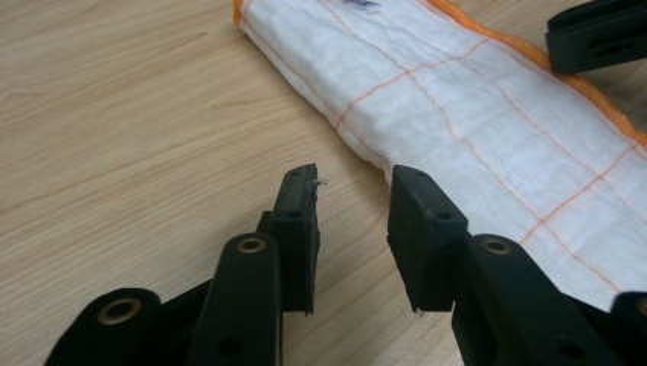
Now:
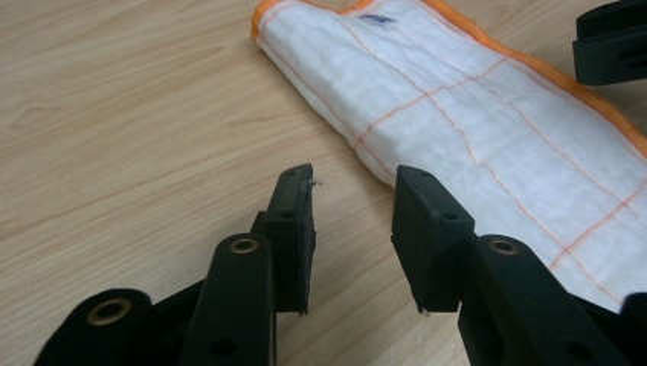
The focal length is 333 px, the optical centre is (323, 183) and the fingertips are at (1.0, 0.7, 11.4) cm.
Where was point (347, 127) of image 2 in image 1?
[328, 107]
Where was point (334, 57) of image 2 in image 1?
[316, 37]
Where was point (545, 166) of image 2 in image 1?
[524, 142]
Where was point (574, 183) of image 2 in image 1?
[552, 158]
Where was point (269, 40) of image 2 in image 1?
[251, 23]
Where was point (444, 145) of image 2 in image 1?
[424, 121]
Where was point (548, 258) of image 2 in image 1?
[524, 229]
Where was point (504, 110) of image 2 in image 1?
[485, 87]
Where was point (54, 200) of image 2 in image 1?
[36, 183]
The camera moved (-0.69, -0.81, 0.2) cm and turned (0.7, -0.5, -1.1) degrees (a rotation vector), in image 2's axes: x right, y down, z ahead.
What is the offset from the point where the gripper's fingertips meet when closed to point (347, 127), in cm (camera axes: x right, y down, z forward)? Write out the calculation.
In image 1: (328, 107)
Lens distortion: small
With the camera's turn undone = (328, 107) rotated by (-0.7, 0.5, 1.1) degrees = (332, 111)
Shift in y = 111 - 127 = -16 px
Pixels from centre = 111 - 183 = -72 px
Depth = (focal length * move down - pixels from centre * move ahead) / shift = (333 * (-0.81) - (-72) * 0.2) / (-16) = (-269.73 - (-14.4)) / (-16) = -255.33 / (-16) = 16.0 cm
Right of the camera = (x - centre x) * depth / focal length = (347 - 323) * 16.0 / 333 = 1.2 cm
Down from the camera = (y - centre y) * depth / focal length = (127 - 183) * 16.0 / 333 = -2.7 cm
Offset = (right, down, depth) - fingertips = (1.2, -2.7, 16.0) - (1.0, 0.7, 11.4) = (0.2, -3.4, 4.6) cm
Between the fingers? no
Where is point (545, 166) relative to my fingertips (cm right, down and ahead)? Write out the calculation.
In image 1: (524, 142)
Lens distortion: small
With the camera's turn undone = (524, 142) rotated by (-0.7, 0.5, 1.1) degrees = (528, 150)
Shift in x = 528 - 545 = -17 px
Pixels from centre = 528 - 323 = 205 px
Depth = (focal length * move right - pixels from centre * move ahead) / shift = (333 * (-0.69) - 205 * 0.2) / (-17) = (-229.77 - 41) / (-17) = -270.77 / (-17) = 15.9 cm
Right of the camera = (x - centre x) * depth / focal length = (545 - 323) * 15.9 / 333 = 10.6 cm
Down from the camera = (y - centre y) * depth / focal length = (166 - 183) * 15.9 / 333 = -0.8 cm
Offset = (right, down, depth) - fingertips = (10.6, -0.8, 15.9) - (1.0, 0.7, 11.4) = (9.6, -1.5, 4.5) cm
Between the fingers? no
